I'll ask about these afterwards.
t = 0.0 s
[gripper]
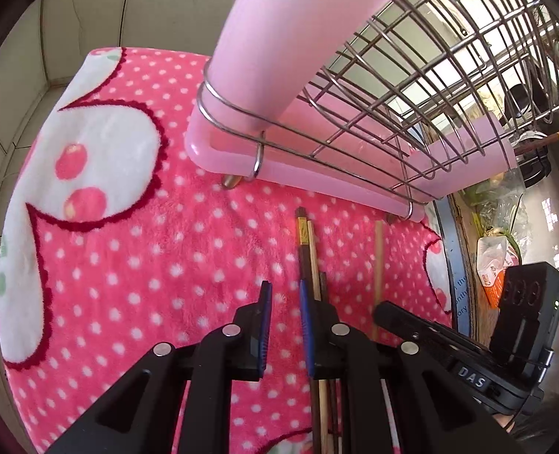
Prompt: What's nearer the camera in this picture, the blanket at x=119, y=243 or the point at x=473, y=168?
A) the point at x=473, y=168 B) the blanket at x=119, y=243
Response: B

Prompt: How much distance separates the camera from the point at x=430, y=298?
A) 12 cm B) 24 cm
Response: B

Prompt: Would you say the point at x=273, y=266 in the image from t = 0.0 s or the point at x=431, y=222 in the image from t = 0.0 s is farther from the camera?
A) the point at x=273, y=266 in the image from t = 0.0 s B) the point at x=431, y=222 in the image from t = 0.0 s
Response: B

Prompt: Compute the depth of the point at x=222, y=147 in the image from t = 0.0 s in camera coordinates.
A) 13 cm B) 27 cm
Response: A

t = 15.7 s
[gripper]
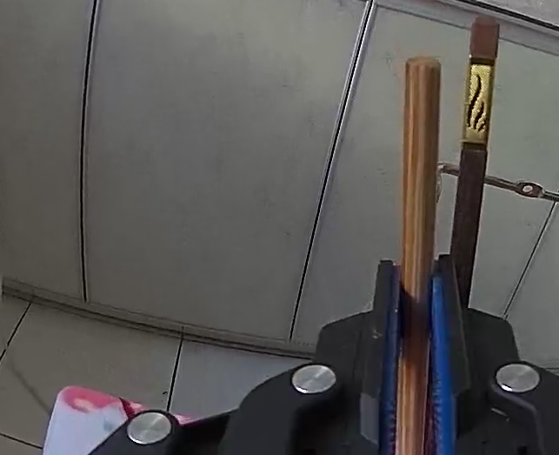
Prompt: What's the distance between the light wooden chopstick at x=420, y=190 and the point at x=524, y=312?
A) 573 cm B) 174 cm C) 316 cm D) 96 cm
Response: D

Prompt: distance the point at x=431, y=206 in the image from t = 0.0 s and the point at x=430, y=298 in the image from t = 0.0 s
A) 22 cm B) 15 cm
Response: B

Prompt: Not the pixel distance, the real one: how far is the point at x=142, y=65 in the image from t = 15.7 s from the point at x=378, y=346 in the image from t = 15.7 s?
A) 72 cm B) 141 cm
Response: A

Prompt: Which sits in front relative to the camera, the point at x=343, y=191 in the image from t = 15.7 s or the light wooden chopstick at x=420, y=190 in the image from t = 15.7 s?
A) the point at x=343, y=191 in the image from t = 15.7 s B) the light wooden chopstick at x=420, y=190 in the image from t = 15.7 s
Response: B

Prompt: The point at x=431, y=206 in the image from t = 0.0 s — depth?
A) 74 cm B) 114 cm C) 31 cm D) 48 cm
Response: C

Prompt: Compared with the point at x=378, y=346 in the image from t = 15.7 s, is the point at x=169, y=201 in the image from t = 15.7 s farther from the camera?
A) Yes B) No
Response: A

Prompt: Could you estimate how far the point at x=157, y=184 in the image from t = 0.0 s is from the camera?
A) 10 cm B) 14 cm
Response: B

